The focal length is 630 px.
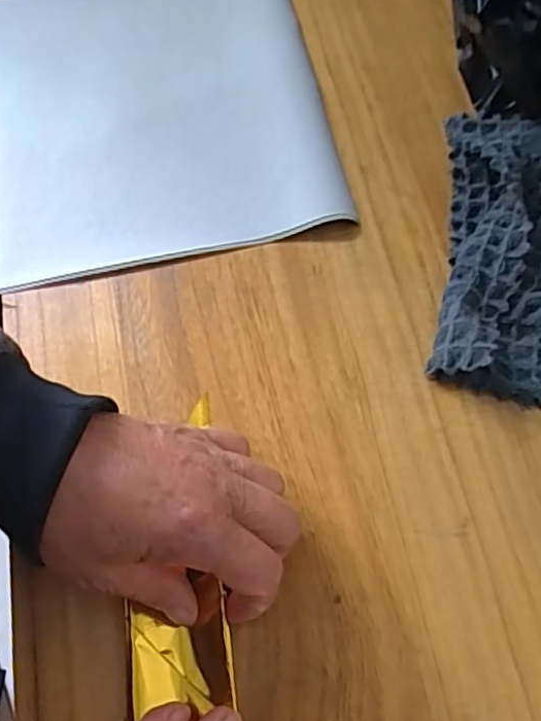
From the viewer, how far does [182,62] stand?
0.450 metres

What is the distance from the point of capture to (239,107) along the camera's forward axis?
42.5 cm

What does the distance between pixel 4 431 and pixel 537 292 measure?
26.4 cm

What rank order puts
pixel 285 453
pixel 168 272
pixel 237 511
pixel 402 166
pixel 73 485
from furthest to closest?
1. pixel 402 166
2. pixel 168 272
3. pixel 285 453
4. pixel 237 511
5. pixel 73 485

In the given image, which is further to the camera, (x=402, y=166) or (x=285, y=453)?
(x=402, y=166)

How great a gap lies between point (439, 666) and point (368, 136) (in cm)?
31.2

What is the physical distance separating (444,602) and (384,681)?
45 millimetres

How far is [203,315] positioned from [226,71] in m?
0.181

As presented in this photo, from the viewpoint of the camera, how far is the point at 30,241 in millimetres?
382

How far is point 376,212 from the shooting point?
0.383 meters

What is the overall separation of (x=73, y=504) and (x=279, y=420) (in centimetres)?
12.6

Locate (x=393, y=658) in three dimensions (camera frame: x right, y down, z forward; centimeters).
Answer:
(5.4, 13.0, 25.3)

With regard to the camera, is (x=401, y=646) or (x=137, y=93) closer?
(x=401, y=646)

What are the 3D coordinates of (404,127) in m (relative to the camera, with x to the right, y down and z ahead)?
(0.082, -0.137, 0.420)

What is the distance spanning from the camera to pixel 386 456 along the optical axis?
11.95 inches

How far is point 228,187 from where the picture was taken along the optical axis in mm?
393

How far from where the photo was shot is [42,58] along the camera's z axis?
46.0 cm

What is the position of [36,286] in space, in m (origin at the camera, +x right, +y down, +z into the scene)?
(-0.130, -0.037, 0.365)

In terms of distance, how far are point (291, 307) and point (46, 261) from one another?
0.464 ft

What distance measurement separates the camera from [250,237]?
374 millimetres

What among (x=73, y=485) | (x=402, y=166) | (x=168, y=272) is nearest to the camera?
(x=73, y=485)

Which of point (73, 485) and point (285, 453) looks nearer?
point (73, 485)

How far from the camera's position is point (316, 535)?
0.284m
